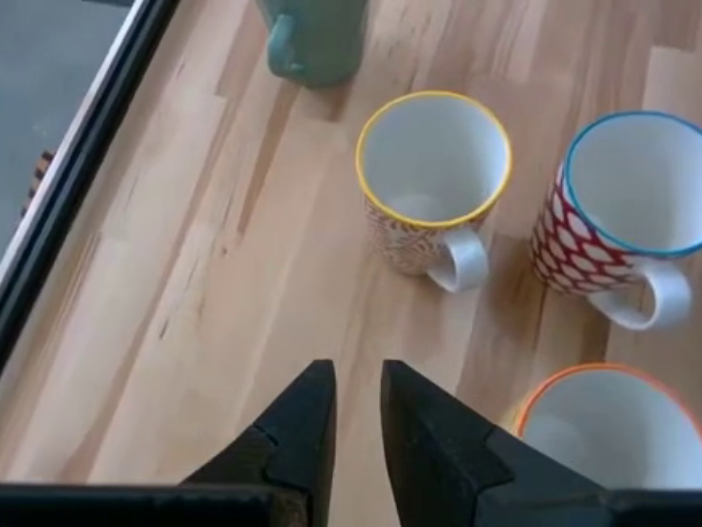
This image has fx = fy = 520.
> Suppose the image is mirrored top-to-bottom; is the red-and-white patterned mug near column 640, row 206 then positioned lower in it than the green mug near column 315, row 40?
No.
> Suppose the picture is reflected across a vertical line. Would the green mug near column 315, row 40 then sit to the left or right of the red-and-white patterned mug near column 640, row 206?
Right.
> If the robot clears objects from right to left in the image, which does it pick first, the yellow-rimmed mug near column 432, row 147 or the red-and-white patterned mug near column 640, row 206?
The red-and-white patterned mug.
> If the green mug near column 315, row 40 and the yellow-rimmed mug near column 432, row 147 traded places, would the yellow-rimmed mug near column 432, row 147 end up to the left or right of the green mug near column 315, row 40?
Left.
